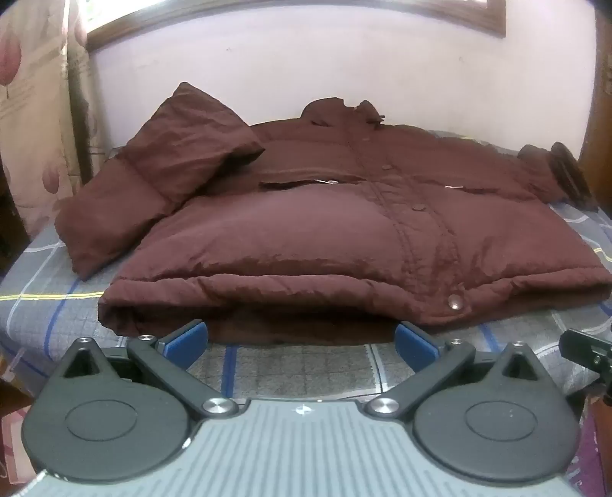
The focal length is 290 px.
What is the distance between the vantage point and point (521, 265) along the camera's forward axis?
0.226 meters

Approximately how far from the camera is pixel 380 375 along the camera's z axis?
0.192 m

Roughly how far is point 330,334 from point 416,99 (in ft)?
2.287

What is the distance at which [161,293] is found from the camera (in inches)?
7.97

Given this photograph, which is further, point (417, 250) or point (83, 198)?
point (83, 198)

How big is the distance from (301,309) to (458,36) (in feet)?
2.662

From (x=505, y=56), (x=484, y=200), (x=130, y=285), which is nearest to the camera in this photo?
(x=130, y=285)

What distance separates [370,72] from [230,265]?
64.9 centimetres

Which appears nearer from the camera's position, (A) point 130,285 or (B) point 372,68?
(A) point 130,285

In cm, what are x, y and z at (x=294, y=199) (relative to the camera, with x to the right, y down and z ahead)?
(-1.0, -5.9, 29.2)

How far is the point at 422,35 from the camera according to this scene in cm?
51.9

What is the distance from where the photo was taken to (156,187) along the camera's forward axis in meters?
0.341

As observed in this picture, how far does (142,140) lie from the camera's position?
361 millimetres

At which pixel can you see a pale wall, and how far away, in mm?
(306, 77), 609 mm

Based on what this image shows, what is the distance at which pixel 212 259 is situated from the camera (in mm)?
217

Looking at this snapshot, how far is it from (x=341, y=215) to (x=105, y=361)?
0.753ft

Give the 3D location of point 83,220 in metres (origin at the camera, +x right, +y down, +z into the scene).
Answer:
(-0.298, -0.050, 0.298)

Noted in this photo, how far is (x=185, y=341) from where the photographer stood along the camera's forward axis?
0.105 metres
